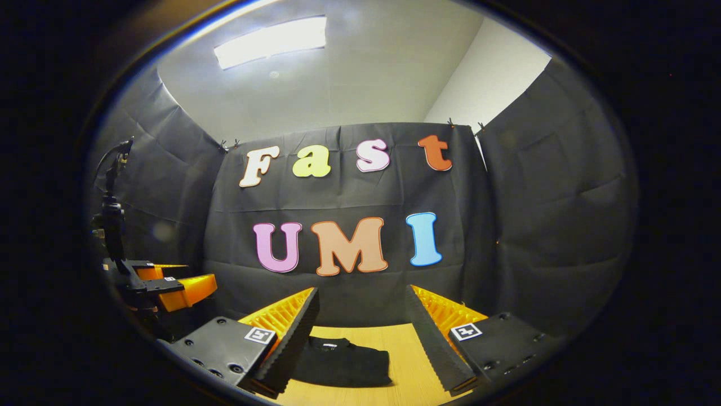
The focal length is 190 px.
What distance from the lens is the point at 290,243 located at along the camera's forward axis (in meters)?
0.912

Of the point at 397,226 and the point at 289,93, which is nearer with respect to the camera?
the point at 397,226

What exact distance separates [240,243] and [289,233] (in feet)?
1.100

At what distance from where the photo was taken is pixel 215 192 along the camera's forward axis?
1.039 metres

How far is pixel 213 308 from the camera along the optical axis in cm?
79.2

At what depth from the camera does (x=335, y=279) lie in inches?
33.85

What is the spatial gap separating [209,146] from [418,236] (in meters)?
1.587

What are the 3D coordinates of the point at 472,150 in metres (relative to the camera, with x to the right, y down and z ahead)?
(0.801, -0.545, 1.014)

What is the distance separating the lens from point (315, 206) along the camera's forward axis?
0.966 m

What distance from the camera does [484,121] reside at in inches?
41.61

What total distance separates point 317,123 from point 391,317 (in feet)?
8.644

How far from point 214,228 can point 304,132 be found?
0.975 meters

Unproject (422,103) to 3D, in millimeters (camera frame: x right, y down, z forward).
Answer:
(900, -1806, 1939)

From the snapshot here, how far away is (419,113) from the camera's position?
214.4 cm

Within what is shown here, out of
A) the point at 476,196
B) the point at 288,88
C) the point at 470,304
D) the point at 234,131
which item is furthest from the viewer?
the point at 234,131

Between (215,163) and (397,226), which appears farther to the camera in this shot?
(215,163)

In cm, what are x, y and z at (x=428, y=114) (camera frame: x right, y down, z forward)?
(103.3, -172.3, 210.3)

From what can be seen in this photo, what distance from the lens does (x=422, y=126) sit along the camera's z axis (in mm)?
1108

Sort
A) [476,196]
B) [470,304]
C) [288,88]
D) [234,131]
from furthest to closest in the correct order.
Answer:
[234,131]
[288,88]
[476,196]
[470,304]

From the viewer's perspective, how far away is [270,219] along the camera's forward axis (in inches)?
37.64

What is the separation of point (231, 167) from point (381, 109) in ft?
6.609

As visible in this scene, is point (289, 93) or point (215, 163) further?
point (289, 93)

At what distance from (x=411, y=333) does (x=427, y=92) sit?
9.041 ft
